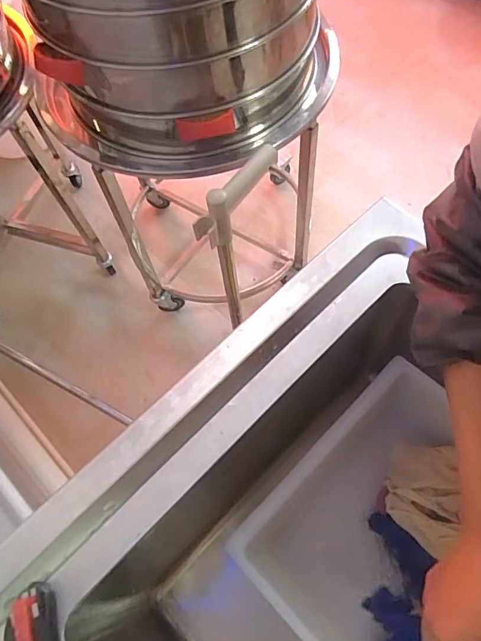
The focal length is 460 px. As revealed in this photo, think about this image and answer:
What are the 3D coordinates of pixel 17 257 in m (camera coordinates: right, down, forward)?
(-0.684, -0.196, 1.501)

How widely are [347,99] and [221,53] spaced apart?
104.9 centimetres

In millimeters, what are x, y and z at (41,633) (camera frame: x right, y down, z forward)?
(-136, 216, 330)

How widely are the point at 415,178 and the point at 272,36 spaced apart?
919 mm

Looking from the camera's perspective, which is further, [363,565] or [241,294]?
[241,294]

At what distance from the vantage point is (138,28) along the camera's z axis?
0.63 m

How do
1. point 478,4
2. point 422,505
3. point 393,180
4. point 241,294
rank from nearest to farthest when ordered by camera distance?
point 422,505 → point 241,294 → point 393,180 → point 478,4

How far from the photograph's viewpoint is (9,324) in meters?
1.33

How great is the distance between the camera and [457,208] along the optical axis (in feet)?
0.98

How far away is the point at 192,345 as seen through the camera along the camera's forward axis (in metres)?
1.25

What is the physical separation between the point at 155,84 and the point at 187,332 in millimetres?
693

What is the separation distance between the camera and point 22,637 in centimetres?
32.8

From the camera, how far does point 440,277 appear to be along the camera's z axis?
317 mm

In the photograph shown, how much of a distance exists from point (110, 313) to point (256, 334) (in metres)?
0.98

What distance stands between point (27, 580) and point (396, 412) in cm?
43.3

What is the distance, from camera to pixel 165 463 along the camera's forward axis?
37.9 cm

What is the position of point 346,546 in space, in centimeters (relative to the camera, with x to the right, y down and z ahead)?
(13.0, 27.2, 54.7)

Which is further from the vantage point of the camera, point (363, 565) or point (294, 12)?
point (294, 12)

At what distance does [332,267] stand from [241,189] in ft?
0.62

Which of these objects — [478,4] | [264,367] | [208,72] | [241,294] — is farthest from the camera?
[478,4]

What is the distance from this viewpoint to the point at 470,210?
286mm

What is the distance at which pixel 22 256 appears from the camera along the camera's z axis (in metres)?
1.50

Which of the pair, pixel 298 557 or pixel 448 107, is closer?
pixel 298 557
